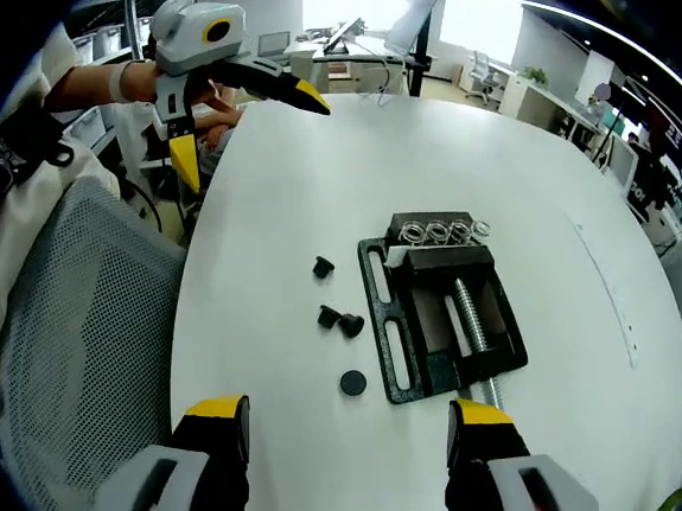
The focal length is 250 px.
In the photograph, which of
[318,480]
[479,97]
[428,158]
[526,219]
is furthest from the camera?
[479,97]

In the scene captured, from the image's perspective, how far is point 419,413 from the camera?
152mm

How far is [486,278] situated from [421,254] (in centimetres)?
6.7

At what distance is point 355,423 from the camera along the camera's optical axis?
149 mm

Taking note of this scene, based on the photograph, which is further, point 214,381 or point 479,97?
point 479,97

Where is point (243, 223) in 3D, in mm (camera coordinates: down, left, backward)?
(-37, 107, -261)

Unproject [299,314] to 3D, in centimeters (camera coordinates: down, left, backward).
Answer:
(4.8, 3.4, -20.0)

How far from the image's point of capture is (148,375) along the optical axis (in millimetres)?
165

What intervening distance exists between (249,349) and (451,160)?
0.375m

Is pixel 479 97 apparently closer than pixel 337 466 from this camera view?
No

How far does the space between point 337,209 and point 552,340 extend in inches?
10.81

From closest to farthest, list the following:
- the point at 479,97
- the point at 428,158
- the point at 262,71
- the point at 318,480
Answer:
1. the point at 318,480
2. the point at 262,71
3. the point at 428,158
4. the point at 479,97

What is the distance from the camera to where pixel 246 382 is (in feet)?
0.542

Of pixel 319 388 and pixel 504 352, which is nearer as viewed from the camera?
pixel 504 352

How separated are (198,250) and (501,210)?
37.6cm

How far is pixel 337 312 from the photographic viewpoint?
19.1 cm

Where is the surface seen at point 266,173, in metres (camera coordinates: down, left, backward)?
(-0.112, 0.100, -0.317)

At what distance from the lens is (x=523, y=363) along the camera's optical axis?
161mm

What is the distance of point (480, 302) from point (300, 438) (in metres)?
0.172

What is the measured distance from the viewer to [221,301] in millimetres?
206

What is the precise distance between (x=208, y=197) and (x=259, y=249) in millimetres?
130

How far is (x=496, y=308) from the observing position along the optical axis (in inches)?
6.83

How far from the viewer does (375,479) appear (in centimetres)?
12.2
